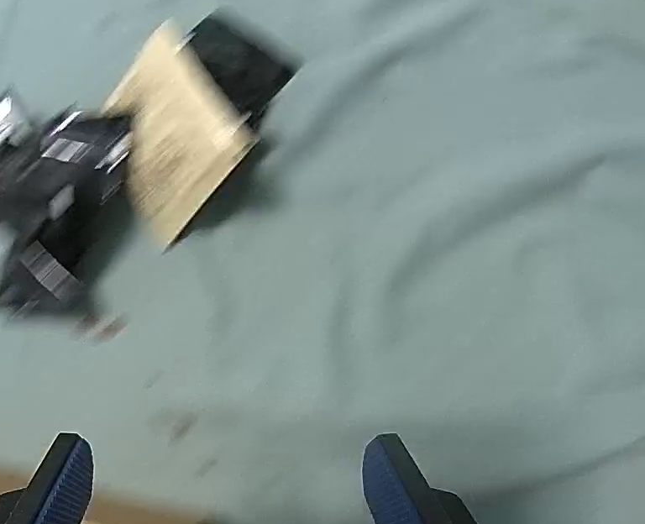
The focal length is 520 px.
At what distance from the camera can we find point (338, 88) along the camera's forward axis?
292 millimetres

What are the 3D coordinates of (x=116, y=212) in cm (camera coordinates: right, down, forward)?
(-10.9, -2.8, 26.6)

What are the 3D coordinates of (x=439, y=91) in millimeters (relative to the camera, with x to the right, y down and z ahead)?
(72, -101, 296)

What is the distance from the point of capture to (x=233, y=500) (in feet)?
0.760

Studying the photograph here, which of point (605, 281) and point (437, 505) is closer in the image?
point (437, 505)

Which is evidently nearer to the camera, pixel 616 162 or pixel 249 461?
pixel 249 461

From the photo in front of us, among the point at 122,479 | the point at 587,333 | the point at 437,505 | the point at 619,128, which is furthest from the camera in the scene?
the point at 619,128

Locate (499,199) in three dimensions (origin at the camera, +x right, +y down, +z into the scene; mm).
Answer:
(99, -36, 280)

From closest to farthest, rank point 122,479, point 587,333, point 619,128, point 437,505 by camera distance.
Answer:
point 437,505
point 122,479
point 587,333
point 619,128

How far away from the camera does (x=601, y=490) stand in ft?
0.793

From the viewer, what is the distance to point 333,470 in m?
0.239

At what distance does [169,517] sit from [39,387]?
0.326 ft

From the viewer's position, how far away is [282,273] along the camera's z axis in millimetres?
263

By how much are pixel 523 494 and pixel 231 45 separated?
0.926ft

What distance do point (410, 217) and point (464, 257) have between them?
35 mm

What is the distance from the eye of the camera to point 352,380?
0.251 metres

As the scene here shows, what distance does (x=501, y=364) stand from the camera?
0.257 meters

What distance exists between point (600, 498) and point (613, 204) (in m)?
0.169

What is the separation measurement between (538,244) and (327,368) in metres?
0.135

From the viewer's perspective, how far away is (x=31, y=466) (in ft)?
0.743

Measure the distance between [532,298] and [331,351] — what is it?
113 millimetres

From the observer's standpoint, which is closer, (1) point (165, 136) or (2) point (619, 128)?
(1) point (165, 136)

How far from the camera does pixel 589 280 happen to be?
272 mm
